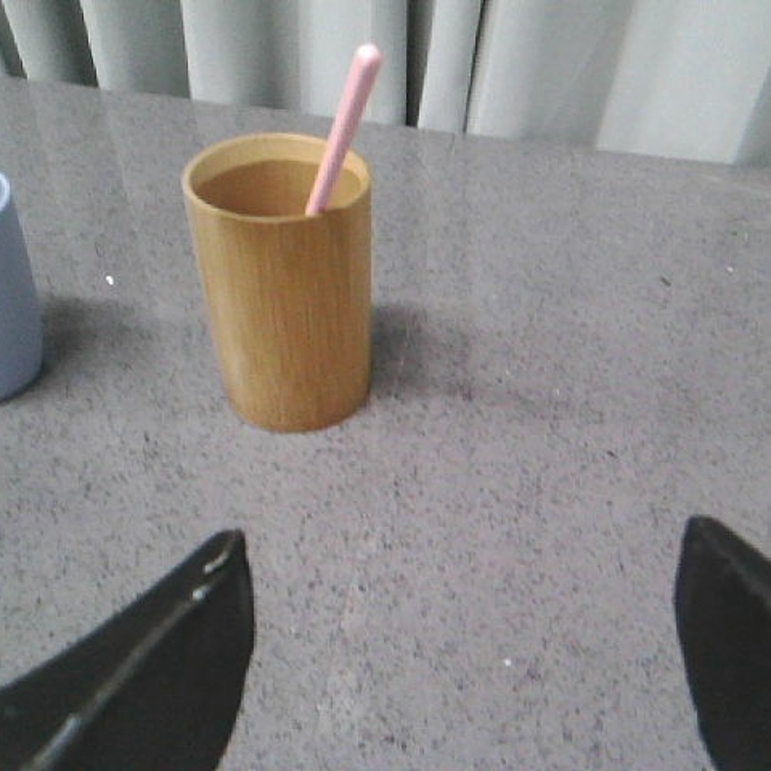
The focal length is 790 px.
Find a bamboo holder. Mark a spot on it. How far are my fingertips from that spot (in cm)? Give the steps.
Where the fingertips would meet: pixel (482, 583), depth ~ 11.7 cm
Bamboo holder: pixel (286, 273), depth ~ 34.2 cm
Ahead = object depth - fingertip depth = 34.2 - 11.7 = 22.5 cm
Right of the fingertips ~ -7.9 cm
Down from the fingertips ~ -7.2 cm
Straight-line distance = sqrt(ahead**2 + right**2 + down**2) = sqrt(22.5**2 + (-7.9)**2 + (-7.2)**2) = 24.9 cm
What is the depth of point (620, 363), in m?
0.48
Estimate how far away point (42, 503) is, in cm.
36.9
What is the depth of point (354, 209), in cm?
34.7
